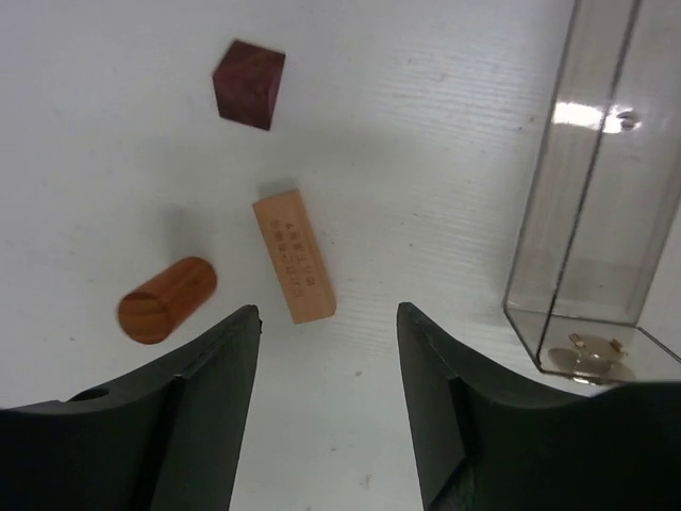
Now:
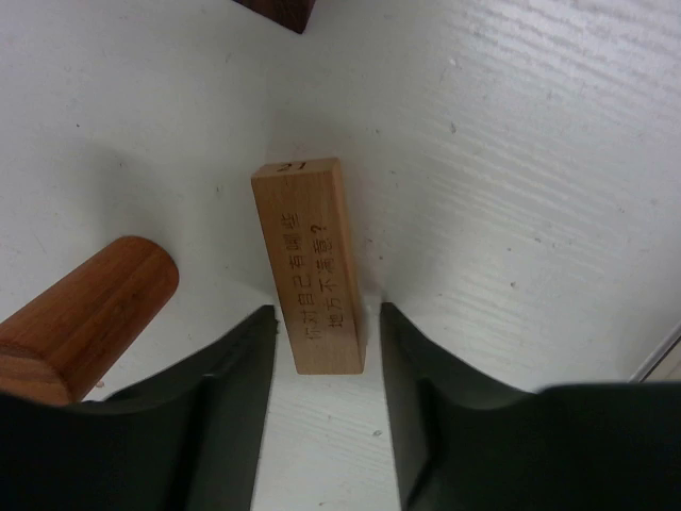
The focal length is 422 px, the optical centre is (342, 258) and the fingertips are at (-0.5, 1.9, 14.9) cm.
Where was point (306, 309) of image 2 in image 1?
[292, 276]
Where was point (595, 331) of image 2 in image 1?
[467, 266]
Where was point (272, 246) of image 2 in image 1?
[268, 240]
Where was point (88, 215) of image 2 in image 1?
[162, 248]
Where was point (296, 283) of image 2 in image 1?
[284, 261]
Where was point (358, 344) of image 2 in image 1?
[326, 295]
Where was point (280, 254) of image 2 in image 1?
[272, 244]
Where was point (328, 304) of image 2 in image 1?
[304, 270]
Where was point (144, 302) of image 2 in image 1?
[199, 286]
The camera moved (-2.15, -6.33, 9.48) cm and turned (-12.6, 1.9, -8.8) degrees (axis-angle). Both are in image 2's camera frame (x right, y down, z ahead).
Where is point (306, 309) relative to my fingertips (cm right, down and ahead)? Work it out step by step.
In image 1: (292, 276)
Lens distortion: small
Corrected for the turn = (292, 276) rotated by (12.6, -1.9, 8.8) degrees = (282, 173)
Shift in y = 173 - 309 = -136 px
Pixels from centre = 173 - 258 = -85 px
Depth = (focal length × move down - pixels from centre × move ahead) / shift = (422 × (-6.33) - (-85) × 9.48) / (-136) = (-2671.26 - (-805.8)) / (-136) = -1865.46 / (-136) = 13.7 cm
Right of the camera = (x - centre x) × depth / focal length = (306 - 342) × 13.7 / 422 = -1.2 cm
Down from the camera = (y - centre y) × depth / focal length = (309 - 258) × 13.7 / 422 = 1.7 cm
From the fingertips = (right, down, depth) - fingertips = (-1.2, 1.7, 13.7) - (-0.5, 1.9, 14.9) = (-0.7, -0.2, -1.2) cm
Between the fingers? maybe
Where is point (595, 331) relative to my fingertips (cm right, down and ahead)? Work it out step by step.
In image 1: (467, 266)
Lens distortion: small
Corrected for the turn = (467, 266) rotated by (12.6, -1.9, 8.8) degrees = (458, 191)
Shift in y = 191 - 331 = -140 px
Pixels from centre = 191 - 258 = -67 px
Depth = (focal length × move down - pixels from centre × move ahead) / shift = (422 × (-6.33) - (-67) × 9.48) / (-140) = (-2671.26 - (-635.16)) / (-140) = -2036.1 / (-140) = 14.5 cm
Right of the camera ≈ 8.8 cm
Down from the camera ≈ 2.6 cm
From the fingertips = (right, down, depth) - fingertips = (8.8, 2.6, 14.5) - (-0.5, 1.9, 14.9) = (9.3, 0.7, -0.4) cm
Between the fingers? no
